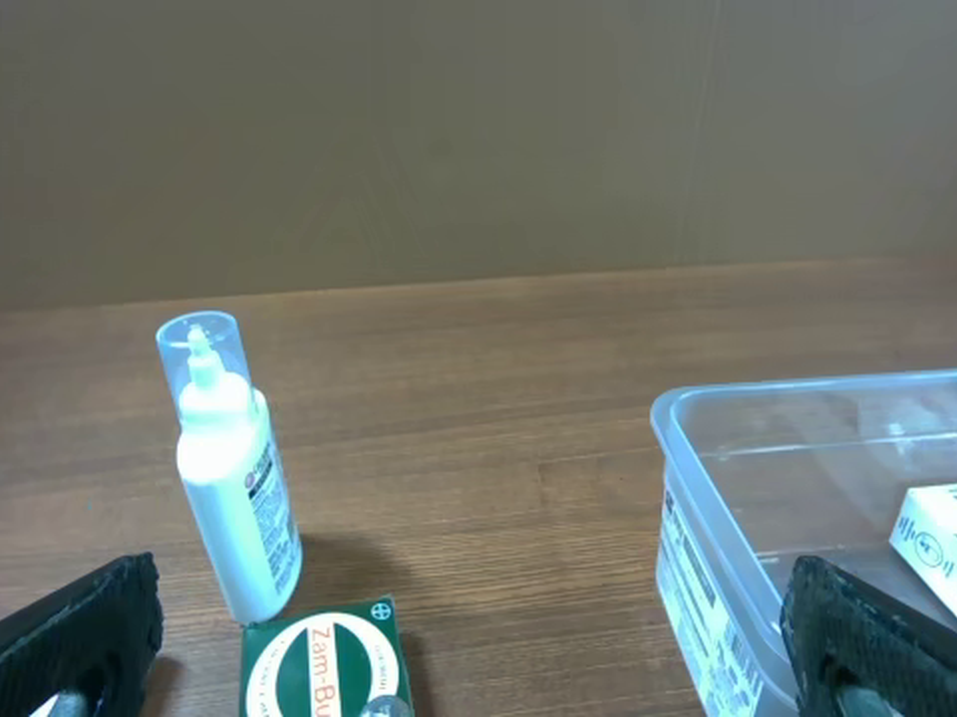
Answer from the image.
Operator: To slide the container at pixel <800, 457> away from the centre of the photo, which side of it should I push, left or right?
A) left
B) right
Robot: A
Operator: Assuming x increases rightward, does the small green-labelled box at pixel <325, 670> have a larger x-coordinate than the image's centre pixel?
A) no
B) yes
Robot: A
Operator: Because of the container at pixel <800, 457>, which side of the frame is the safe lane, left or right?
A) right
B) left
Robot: B
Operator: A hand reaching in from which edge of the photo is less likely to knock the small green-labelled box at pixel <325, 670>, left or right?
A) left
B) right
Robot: B
